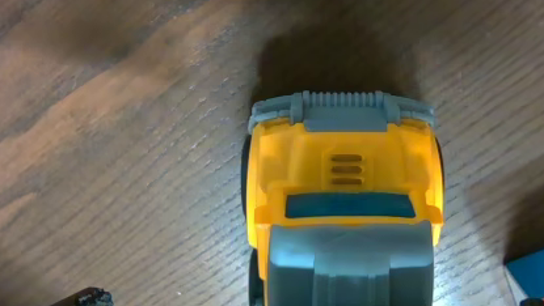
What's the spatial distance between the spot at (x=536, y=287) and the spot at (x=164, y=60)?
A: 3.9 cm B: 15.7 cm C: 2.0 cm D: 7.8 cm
B
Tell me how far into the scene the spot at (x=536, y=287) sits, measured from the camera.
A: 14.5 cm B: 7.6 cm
A
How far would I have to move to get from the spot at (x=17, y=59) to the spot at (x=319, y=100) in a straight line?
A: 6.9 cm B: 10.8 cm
B
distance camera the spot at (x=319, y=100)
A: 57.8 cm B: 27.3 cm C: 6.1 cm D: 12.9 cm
D
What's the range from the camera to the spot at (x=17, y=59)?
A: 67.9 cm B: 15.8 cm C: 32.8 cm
B
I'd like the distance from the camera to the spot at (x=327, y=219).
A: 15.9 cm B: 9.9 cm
B
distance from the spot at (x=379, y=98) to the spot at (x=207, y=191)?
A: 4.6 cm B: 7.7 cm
B
